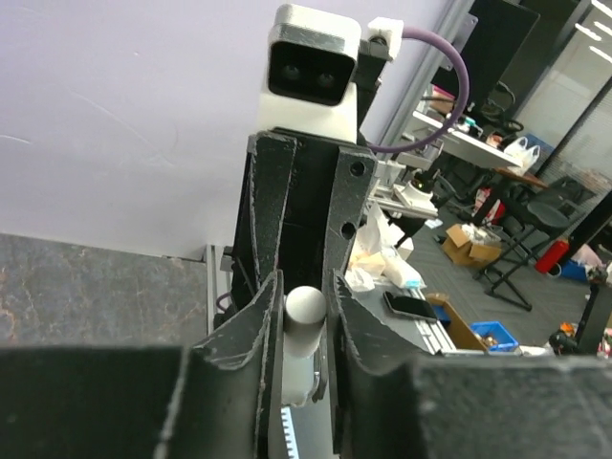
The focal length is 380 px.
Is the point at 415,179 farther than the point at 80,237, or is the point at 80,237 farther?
the point at 415,179

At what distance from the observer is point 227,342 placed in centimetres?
8.0

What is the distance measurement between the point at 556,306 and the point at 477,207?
1397 mm

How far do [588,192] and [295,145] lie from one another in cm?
444.1

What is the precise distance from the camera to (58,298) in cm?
60.8

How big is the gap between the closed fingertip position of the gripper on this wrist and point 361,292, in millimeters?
803

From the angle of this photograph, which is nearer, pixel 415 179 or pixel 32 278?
pixel 32 278

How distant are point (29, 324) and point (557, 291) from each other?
165.52 inches

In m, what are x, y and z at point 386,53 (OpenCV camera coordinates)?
(0.039, -0.092, 0.193)

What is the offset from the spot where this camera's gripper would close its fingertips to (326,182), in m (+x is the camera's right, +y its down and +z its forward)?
(0.010, -0.045, 0.058)

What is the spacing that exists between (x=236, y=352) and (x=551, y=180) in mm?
4619

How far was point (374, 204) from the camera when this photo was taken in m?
0.98

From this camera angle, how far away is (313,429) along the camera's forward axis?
59.4 centimetres

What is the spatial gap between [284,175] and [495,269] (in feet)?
11.40

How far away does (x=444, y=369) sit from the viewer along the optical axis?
0.04 metres

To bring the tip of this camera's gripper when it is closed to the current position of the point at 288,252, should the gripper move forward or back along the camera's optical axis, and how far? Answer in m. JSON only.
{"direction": "forward", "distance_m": 0.066}

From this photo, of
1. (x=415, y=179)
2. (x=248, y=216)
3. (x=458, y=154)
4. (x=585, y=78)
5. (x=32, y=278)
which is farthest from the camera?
(x=585, y=78)

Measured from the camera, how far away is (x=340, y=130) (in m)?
0.21

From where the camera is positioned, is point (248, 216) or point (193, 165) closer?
point (248, 216)

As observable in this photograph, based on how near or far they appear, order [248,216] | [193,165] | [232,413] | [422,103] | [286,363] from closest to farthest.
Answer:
[232,413] → [286,363] → [248,216] → [193,165] → [422,103]

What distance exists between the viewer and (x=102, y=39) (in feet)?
1.90

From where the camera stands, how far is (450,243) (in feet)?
10.81

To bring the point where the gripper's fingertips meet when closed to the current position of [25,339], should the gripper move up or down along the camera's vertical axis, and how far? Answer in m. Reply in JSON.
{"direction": "down", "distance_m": 0.139}

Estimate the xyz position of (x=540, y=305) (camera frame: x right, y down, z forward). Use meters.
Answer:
(1.967, 0.642, 3.191)

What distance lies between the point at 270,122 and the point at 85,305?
570mm

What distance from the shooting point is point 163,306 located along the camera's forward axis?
2.227ft

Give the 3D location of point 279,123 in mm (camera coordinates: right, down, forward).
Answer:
(-18, -60, 209)
